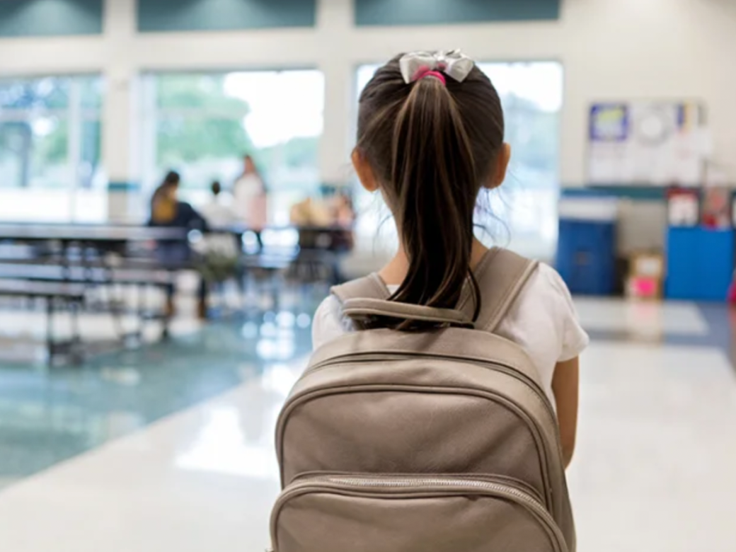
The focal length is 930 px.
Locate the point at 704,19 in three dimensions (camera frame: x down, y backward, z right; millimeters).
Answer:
(-2774, -10109, 3639)

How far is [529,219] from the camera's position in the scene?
35.9 feet

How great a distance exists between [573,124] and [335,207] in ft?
9.36

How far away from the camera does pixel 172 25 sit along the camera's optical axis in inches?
460

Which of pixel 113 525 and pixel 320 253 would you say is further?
pixel 320 253

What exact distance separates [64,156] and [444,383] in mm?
12371

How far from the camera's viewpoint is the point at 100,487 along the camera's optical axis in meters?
2.67

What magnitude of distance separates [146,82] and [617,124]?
5.92 meters

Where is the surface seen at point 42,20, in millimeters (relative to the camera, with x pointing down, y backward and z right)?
(-3337, -12227, -4262)

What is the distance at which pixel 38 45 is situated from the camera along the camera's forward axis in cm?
1226

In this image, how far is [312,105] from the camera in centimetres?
1148

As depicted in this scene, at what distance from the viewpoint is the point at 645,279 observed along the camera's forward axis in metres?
9.60

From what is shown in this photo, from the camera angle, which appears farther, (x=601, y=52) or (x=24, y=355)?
(x=601, y=52)

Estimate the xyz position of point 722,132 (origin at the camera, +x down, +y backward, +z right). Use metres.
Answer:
(-1.54, -10.08, 3.83)

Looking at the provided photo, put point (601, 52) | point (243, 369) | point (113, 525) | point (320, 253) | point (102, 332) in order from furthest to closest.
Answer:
1. point (601, 52)
2. point (320, 253)
3. point (102, 332)
4. point (243, 369)
5. point (113, 525)

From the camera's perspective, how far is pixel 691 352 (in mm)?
5480

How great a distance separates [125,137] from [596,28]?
231 inches

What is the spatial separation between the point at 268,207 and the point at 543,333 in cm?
1057

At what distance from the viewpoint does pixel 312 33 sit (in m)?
11.2

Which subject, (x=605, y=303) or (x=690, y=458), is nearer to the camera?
(x=690, y=458)

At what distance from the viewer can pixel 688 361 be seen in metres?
5.11

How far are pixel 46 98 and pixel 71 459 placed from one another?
10532 mm

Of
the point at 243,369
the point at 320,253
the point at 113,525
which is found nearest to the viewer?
the point at 113,525
